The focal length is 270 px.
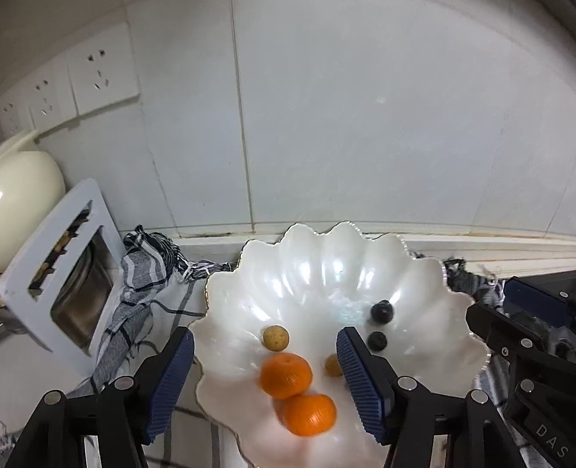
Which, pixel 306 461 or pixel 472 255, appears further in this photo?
pixel 472 255

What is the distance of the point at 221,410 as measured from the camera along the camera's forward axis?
6.33 inches

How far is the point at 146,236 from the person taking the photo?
0.980 ft

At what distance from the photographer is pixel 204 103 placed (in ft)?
0.79

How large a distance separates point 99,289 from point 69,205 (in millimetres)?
125

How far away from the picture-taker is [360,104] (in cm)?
24.9

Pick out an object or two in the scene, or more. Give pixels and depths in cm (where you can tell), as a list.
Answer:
- yellow-brown round fruit [276,337]: 24.7 cm
- steel pot [86,301]: 24.2 cm
- tiled wall [355,119]: 26.0 cm
- cream teapot [4,211]
- white scalloped bowl [312,271]: 31.3 cm

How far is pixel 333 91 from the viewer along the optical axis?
9.47 inches

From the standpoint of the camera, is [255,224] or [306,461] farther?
[255,224]

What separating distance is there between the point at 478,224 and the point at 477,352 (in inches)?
9.38

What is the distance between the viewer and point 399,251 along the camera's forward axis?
30.4 centimetres

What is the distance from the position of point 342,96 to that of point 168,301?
1.018ft

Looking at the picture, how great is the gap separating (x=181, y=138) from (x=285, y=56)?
5.50 inches

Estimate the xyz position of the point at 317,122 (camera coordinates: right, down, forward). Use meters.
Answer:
(0.032, -0.117, 0.262)

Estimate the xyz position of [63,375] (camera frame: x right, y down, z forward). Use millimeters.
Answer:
(-280, 170, 208)

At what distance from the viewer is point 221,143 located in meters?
0.27

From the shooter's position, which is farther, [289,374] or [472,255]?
[472,255]

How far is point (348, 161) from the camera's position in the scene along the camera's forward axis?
0.29m
